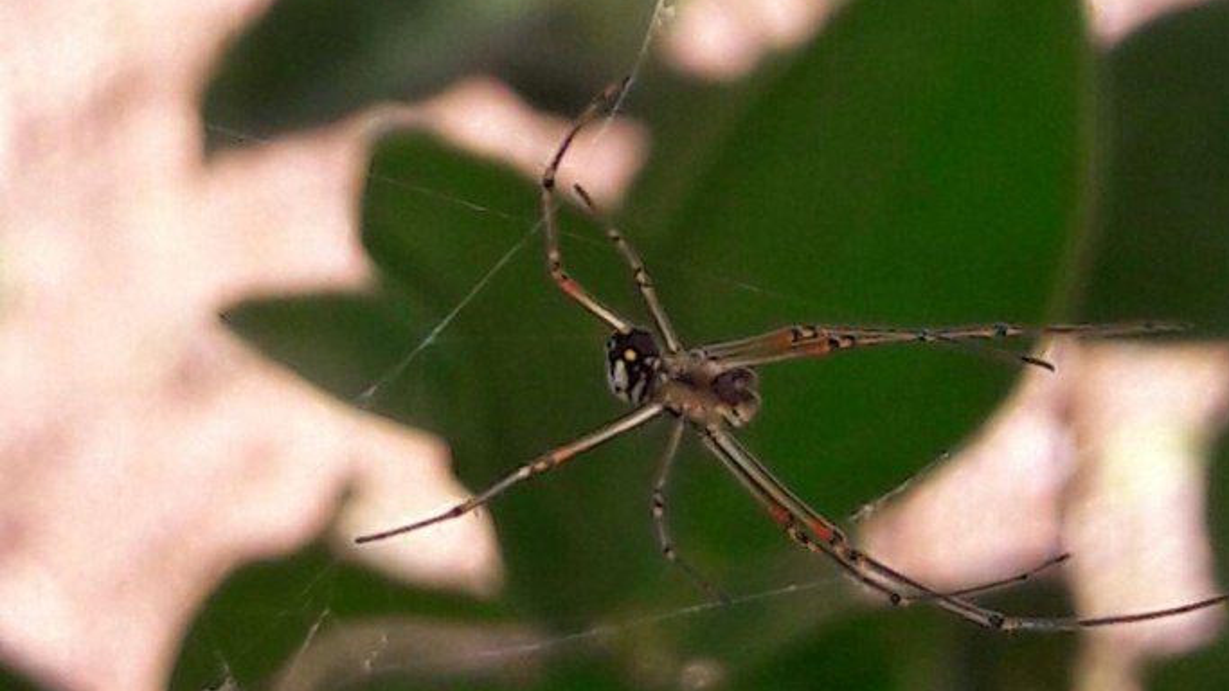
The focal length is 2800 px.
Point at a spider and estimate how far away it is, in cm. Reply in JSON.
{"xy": [733, 403], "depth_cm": 13.5}
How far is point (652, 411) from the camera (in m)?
0.13
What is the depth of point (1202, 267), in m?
0.14
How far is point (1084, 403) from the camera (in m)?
0.17
